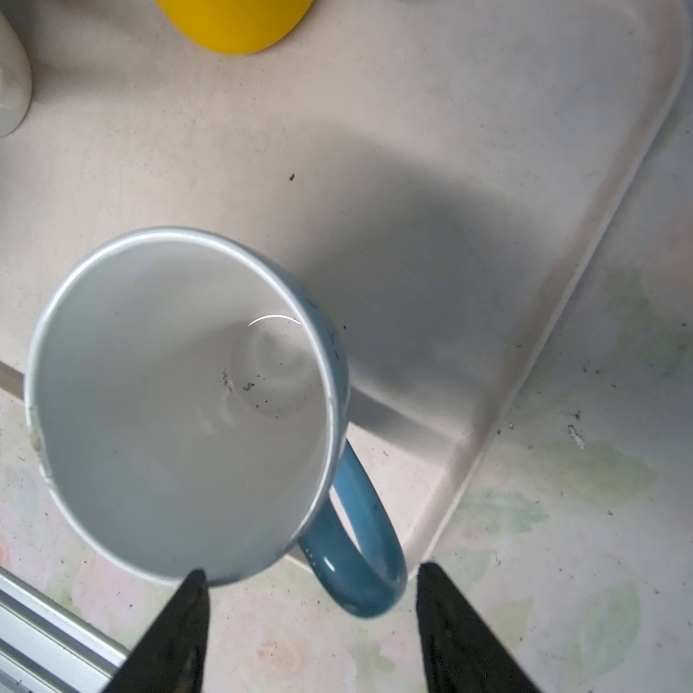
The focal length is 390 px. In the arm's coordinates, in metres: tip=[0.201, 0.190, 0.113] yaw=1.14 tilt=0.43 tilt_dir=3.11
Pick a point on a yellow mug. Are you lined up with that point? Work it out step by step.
Yellow mug: pixel (237, 27)
Spot straight below the gripper: (310, 573)
Offset right in the picture ≈ -0.044 m
Offset up in the picture ≈ 0.175 m
Picture right, in the arm's axes = (cos(yaw), sin(yaw)) = (cos(1.14), sin(1.14)) = (0.418, 0.909)
Picture up, in the arm's axes = (-sin(yaw), cos(yaw)) = (-0.909, 0.418)
Move = offset right × picture right + offset up × picture up = -0.044 × (0.418, 0.909) + 0.175 × (-0.909, 0.418) = (-0.177, 0.033) m
Target = tip + move = (0.201, 0.190) + (-0.177, 0.033) = (0.024, 0.223) m
Distance to move = √((-0.177)² + 0.033²) = 0.180 m
Lined up (within 0.02 m)? 0.180 ≥ 0.02, so no
